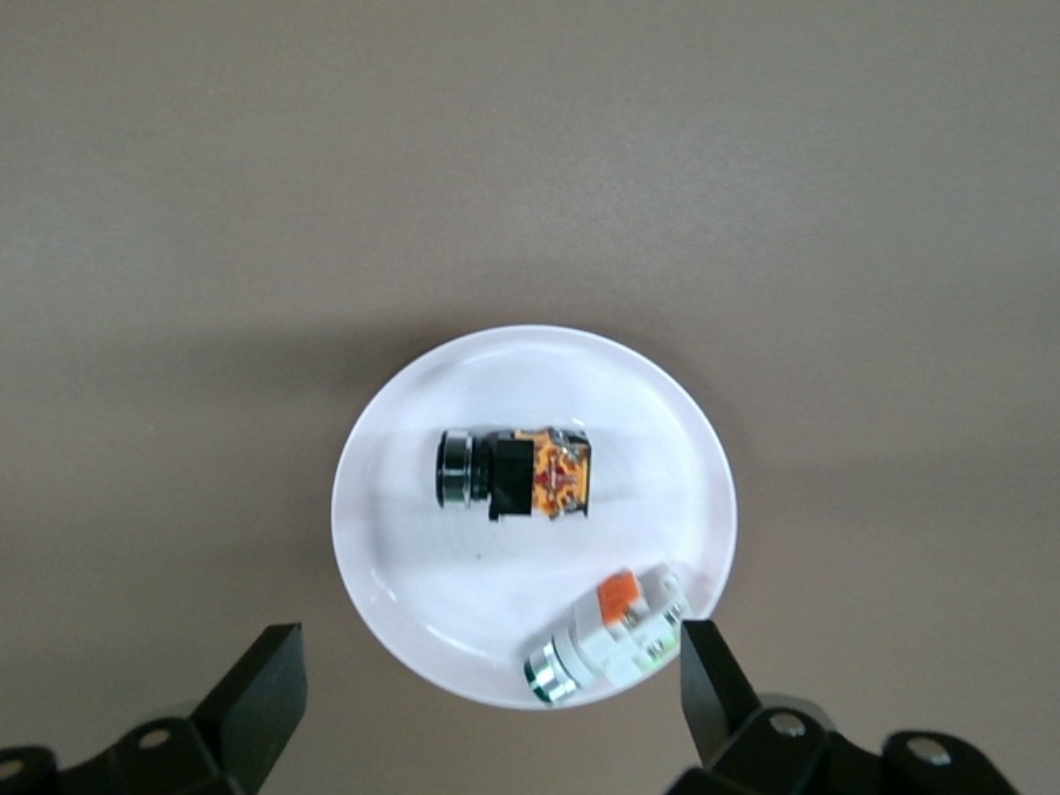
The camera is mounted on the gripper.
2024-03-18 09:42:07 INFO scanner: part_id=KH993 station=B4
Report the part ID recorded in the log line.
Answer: The part ID is KH993.
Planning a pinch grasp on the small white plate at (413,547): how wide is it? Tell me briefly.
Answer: 18.6 centimetres wide.
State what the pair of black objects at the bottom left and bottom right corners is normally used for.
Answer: They are used for gripping and picking up objects.
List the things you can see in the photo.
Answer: There is a white plate, a black and orange switch-like component, a white component with an orange part and a metal ring, and two black gripper jaws on a plain greyish-brown surface.
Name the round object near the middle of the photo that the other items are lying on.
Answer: It is a white plate.
